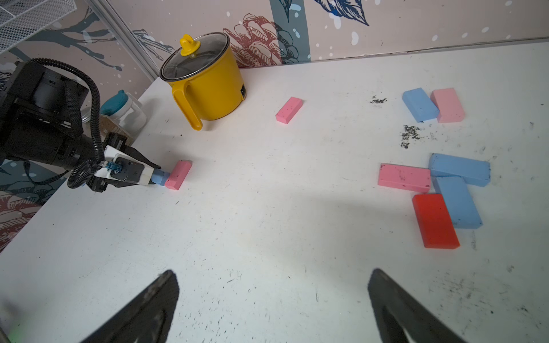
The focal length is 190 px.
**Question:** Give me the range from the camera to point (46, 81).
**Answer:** 0.265 metres

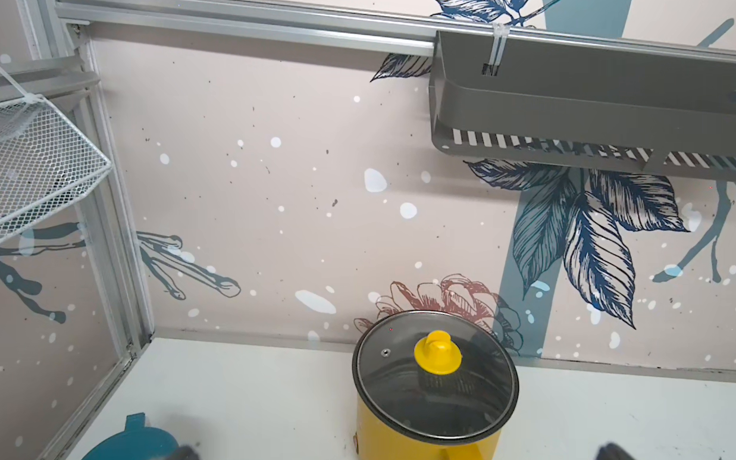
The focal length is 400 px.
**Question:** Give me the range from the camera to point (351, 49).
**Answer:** 0.473 metres

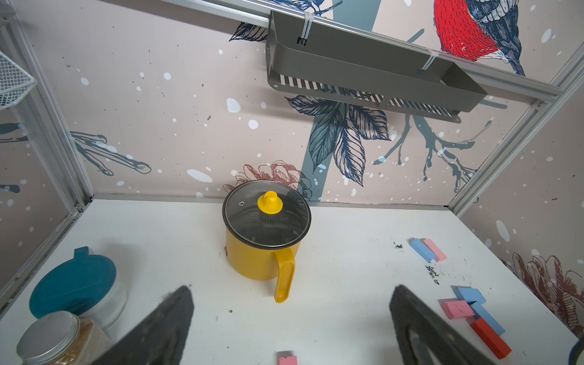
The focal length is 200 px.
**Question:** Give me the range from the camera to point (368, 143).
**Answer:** 0.596 metres

